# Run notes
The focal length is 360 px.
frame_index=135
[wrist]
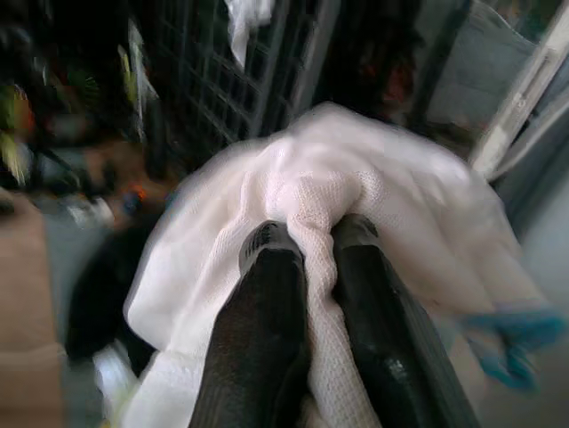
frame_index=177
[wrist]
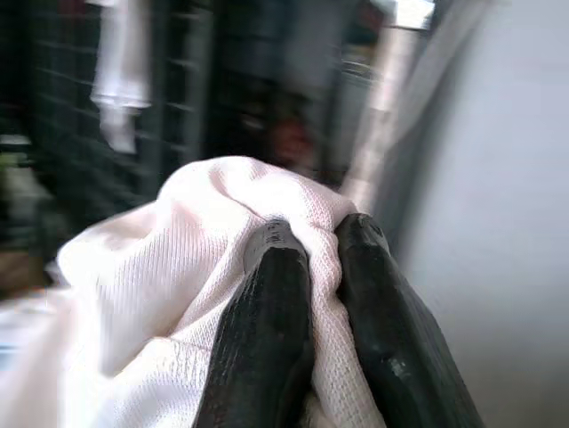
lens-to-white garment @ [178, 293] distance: 92 mm
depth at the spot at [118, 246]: 108 mm
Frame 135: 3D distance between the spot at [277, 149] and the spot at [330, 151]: 20 mm
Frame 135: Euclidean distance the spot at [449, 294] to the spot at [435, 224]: 23 mm
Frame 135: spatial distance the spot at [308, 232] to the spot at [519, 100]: 816 mm
